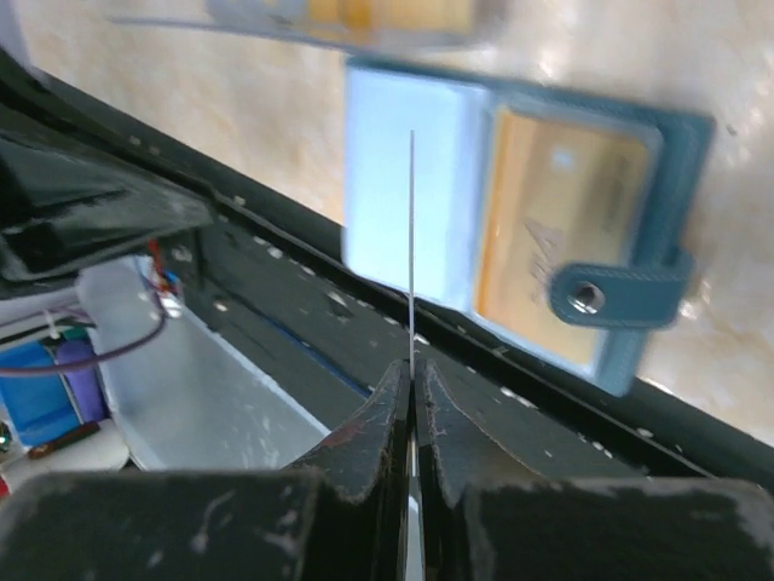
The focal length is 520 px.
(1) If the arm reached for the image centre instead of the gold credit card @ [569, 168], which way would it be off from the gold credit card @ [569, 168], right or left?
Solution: Left.
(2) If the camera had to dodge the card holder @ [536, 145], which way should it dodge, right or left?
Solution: Left.
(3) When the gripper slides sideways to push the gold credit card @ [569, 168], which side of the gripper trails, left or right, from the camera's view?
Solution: Left.
